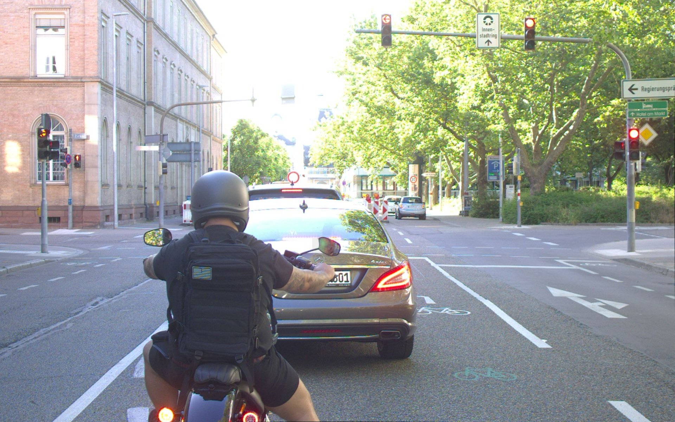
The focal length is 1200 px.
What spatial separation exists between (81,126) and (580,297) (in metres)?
33.9

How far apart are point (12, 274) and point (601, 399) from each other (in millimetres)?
16707

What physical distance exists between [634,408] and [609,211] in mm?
44922

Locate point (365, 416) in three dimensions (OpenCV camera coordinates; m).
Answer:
(0.21, 1.40, 8.10)

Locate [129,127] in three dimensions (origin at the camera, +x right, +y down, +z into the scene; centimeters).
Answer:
(-915, -350, 5370)

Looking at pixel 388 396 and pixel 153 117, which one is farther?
pixel 153 117

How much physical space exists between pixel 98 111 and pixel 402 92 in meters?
31.9

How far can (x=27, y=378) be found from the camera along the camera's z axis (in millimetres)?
9995

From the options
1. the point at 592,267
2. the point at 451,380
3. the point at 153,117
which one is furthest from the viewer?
the point at 153,117

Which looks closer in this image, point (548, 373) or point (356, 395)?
point (356, 395)

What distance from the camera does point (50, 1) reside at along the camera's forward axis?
4827 centimetres

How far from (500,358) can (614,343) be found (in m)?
1.79

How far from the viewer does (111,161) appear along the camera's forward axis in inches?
1917

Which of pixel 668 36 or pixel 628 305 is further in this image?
pixel 668 36

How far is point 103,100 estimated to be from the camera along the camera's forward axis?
158ft

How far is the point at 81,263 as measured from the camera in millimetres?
26630

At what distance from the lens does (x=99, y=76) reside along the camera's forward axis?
48.1 meters

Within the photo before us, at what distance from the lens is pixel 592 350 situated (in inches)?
458

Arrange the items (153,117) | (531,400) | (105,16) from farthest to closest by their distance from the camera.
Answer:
(153,117) > (105,16) > (531,400)

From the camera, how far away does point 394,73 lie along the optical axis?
75.8 meters

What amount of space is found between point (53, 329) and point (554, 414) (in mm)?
7200

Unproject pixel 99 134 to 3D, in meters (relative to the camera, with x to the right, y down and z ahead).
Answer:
(-9.42, -2.86, 48.14)

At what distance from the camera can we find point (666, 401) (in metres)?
8.87
